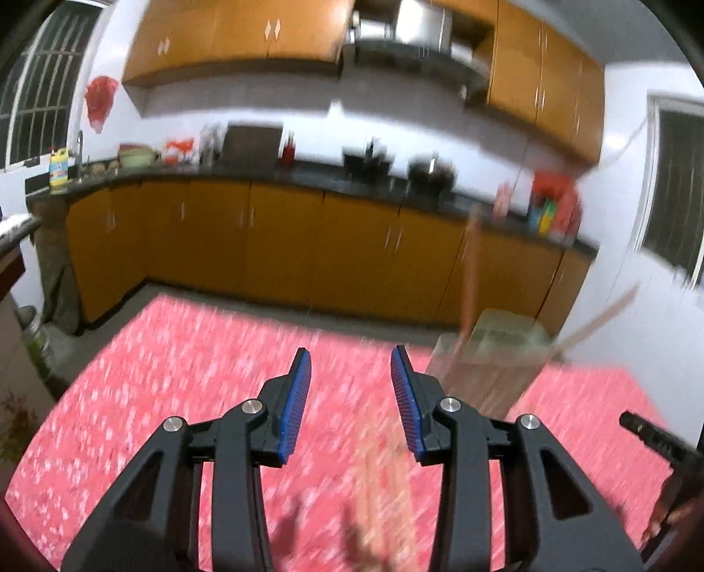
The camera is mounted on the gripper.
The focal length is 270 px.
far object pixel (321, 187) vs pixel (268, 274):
Pixel (268, 274).
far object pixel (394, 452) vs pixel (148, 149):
Pixel (148, 149).
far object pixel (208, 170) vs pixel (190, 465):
Pixel (208, 170).
